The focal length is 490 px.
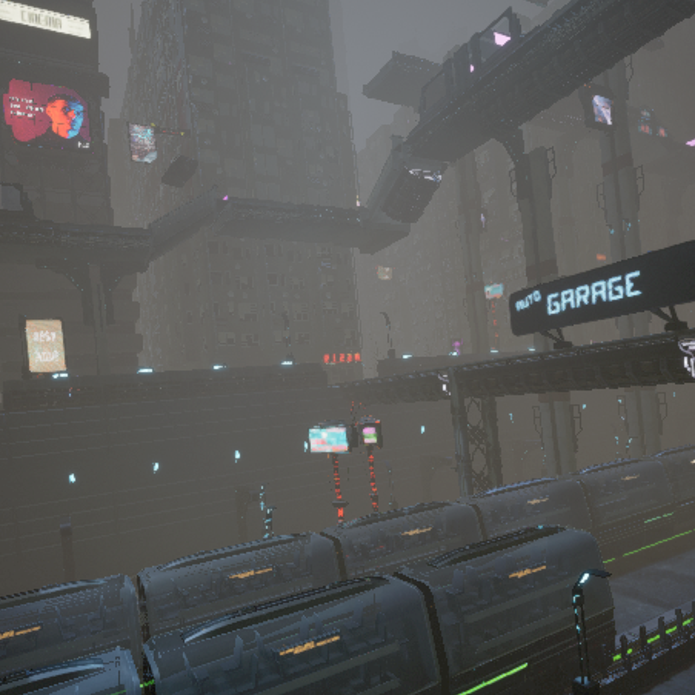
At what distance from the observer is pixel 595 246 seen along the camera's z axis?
81.3 meters

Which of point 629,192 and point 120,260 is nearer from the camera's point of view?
point 120,260

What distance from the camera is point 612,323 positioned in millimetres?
80858

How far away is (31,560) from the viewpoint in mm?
27910

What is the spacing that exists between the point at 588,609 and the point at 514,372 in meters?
12.2

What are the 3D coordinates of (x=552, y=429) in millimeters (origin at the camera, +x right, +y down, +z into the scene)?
(14563, 6171, 37119)

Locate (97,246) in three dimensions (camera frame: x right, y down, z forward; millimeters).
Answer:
(-17897, -7079, 34115)

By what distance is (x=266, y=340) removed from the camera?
5044cm

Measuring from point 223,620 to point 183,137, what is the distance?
50609 mm

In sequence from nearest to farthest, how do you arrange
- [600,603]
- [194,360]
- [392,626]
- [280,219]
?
[392,626]
[600,603]
[280,219]
[194,360]

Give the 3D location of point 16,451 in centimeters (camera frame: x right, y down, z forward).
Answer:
(-2111, 658, 2849)

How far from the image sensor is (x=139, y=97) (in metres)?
69.6

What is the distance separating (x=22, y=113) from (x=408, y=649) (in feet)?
157

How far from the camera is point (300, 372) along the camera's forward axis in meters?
40.8

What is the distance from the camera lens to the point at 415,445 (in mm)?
45594

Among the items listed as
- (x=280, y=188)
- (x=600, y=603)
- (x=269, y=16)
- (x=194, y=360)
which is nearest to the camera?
(x=600, y=603)

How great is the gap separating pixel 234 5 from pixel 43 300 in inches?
1491

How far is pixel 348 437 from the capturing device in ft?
86.6

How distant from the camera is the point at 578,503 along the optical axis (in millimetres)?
29496

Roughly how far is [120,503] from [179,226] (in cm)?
2103

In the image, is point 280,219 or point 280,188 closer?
point 280,219

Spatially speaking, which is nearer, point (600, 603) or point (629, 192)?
point (600, 603)

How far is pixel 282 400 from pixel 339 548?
19.4 m
